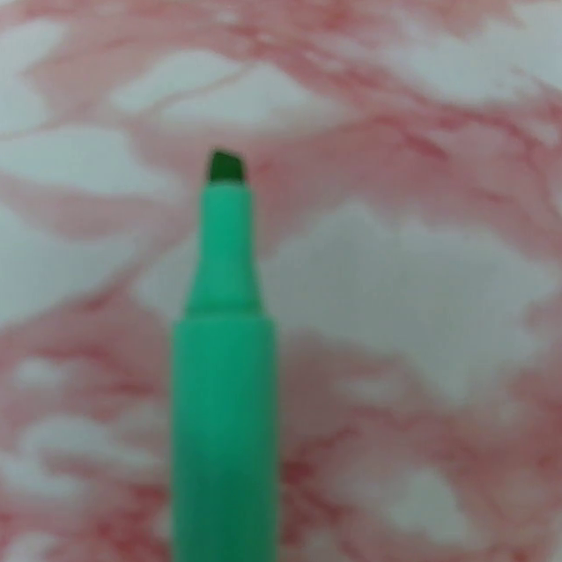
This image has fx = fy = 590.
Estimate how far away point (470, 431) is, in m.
0.137
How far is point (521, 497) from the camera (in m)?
0.137
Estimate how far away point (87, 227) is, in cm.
13.0
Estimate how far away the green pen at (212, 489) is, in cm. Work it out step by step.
Real size ≈ 1.4 cm
Endpoints: (172, 489), (277, 489)
Apparent size = 277 − 172 = 105 px
Depth = focal length × real size ÷ apparent size = 590 × 1.4 ÷ 105 = 7.9 cm
